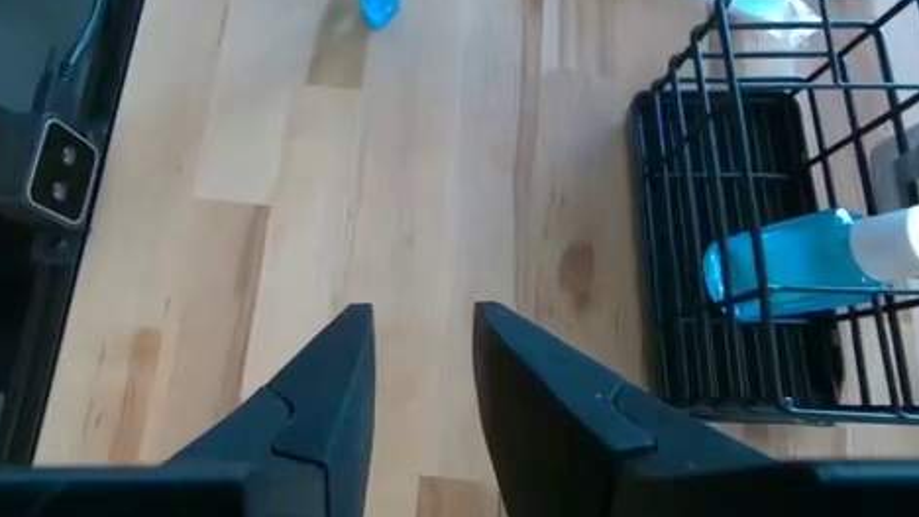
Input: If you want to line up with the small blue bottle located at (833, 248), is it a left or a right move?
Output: right
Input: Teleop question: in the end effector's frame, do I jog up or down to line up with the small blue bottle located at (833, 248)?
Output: down
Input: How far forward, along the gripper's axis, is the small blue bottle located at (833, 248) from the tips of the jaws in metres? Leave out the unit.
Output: 0.116
